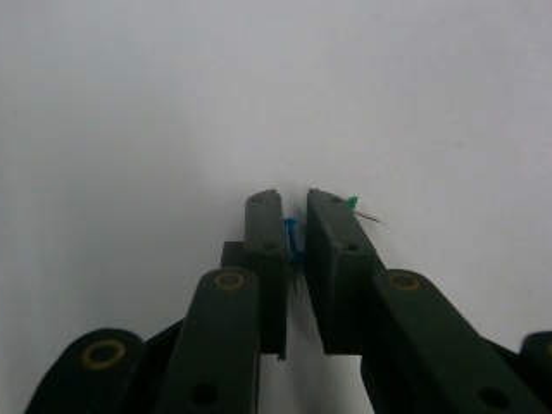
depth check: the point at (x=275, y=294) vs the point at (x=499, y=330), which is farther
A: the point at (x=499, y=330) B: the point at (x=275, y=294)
A
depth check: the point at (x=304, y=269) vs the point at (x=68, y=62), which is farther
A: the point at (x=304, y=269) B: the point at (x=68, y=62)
B
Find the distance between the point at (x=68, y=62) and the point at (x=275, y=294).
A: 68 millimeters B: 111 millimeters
B
